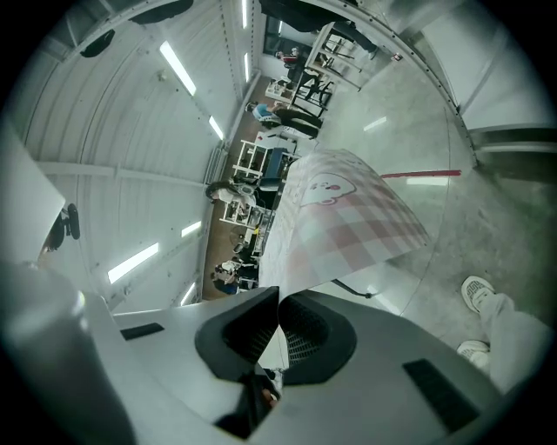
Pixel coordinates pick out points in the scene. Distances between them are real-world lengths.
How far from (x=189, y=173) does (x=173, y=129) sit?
0.886 meters

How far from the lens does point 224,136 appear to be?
9.157 feet

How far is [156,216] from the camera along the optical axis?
5.888ft

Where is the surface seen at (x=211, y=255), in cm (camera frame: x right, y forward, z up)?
(-194.8, 357.5, -95.2)

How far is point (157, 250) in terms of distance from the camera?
1.910m

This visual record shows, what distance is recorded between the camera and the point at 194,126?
6.358 ft

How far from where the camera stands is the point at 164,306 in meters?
2.141

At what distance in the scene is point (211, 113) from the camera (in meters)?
2.156

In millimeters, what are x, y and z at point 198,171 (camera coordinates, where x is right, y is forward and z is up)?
(-1673, 2460, 1107)

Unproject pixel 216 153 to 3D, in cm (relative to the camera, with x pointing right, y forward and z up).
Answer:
(-144.6, 273.9, 166.1)

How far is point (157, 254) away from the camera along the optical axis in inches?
76.25

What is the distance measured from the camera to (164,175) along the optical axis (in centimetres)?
176.1

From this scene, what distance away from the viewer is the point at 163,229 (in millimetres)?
1980
